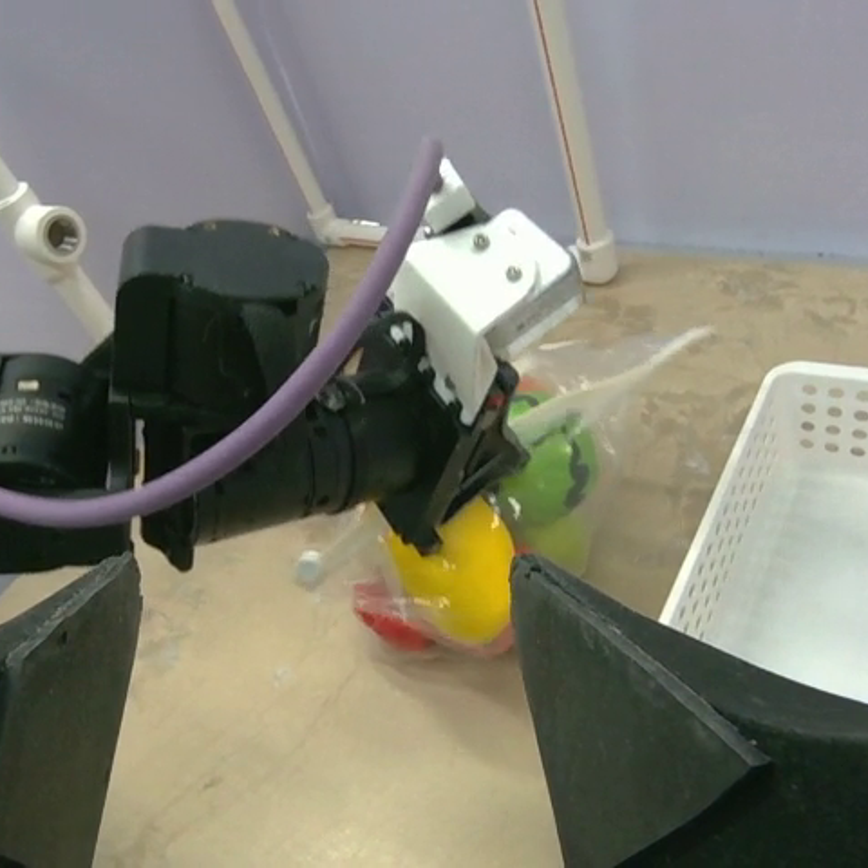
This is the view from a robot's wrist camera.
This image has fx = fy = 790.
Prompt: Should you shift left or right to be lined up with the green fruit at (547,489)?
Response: Right

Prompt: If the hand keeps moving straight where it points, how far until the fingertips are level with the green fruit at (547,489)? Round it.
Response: Approx. 8 in

